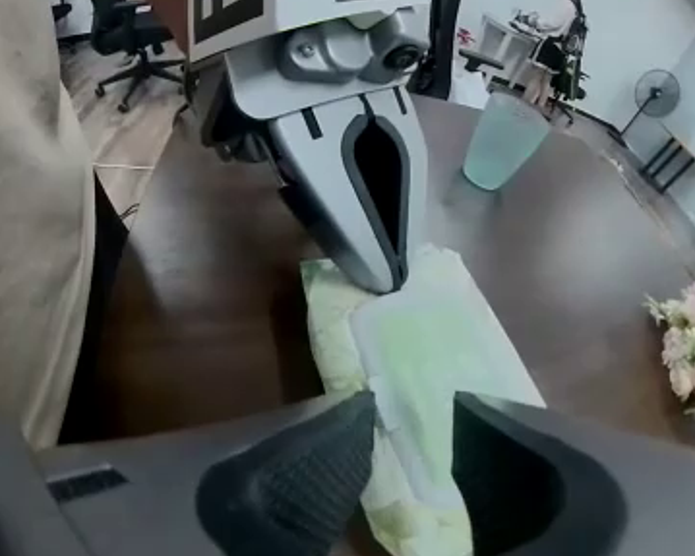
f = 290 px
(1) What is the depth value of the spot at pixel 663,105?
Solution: 2358 mm
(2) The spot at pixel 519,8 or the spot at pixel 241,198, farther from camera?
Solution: the spot at pixel 519,8
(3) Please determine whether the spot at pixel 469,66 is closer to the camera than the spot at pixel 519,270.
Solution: no
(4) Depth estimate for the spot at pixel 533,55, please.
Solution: 2340 mm
